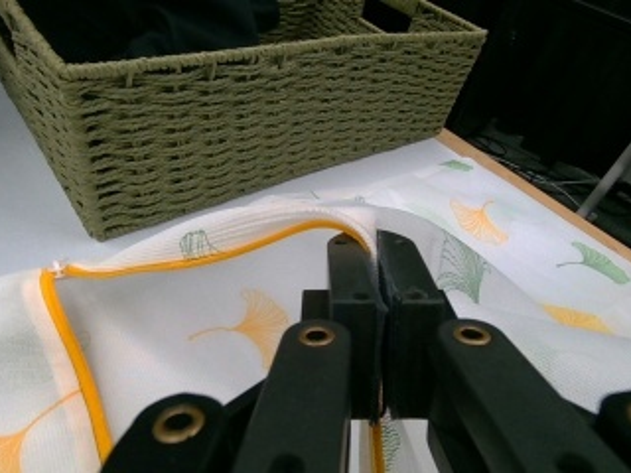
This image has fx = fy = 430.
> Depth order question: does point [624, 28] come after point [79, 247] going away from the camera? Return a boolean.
True
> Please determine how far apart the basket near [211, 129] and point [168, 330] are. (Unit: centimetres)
13.0 centimetres.
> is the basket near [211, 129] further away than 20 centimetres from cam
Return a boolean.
True
